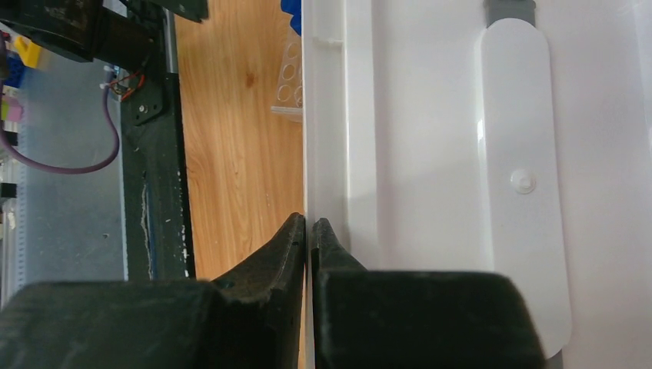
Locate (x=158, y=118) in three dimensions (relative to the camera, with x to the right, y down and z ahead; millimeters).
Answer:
(-214, -85, 430)

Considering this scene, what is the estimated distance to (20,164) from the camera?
667 mm

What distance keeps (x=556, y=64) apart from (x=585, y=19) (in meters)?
0.030

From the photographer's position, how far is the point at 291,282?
8.1cm

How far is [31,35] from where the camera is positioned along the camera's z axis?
0.338 meters

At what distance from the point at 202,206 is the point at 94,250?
242 mm

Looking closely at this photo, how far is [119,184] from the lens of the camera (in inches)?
18.33

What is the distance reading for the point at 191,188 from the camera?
1.270ft

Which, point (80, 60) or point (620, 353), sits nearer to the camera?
point (620, 353)

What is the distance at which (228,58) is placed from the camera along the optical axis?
1.224 feet

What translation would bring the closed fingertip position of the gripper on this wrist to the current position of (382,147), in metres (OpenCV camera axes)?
(0.035, -0.035, 0.009)

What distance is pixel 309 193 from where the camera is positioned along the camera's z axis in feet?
0.471

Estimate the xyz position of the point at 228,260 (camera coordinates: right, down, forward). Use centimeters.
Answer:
(-9.9, 8.2, 34.7)

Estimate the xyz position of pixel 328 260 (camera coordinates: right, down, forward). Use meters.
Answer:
(0.002, 0.022, 0.092)

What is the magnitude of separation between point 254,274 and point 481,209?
125mm

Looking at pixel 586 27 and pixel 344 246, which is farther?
pixel 586 27

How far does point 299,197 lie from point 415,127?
163mm

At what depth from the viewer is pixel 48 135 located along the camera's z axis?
609 millimetres

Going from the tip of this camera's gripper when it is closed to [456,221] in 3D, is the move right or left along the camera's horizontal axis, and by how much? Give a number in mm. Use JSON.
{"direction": "right", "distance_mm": 71}

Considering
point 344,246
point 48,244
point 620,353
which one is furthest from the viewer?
point 48,244

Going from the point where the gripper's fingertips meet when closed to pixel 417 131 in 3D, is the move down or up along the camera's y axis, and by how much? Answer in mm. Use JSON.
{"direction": "up", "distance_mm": 43}

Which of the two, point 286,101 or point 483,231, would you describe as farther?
point 286,101

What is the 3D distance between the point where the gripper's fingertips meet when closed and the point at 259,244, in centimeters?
19.3

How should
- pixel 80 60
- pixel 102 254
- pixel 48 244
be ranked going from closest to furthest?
pixel 80 60, pixel 102 254, pixel 48 244

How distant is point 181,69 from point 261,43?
132mm

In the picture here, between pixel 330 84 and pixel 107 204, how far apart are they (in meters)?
0.465

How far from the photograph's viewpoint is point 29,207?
2.052ft
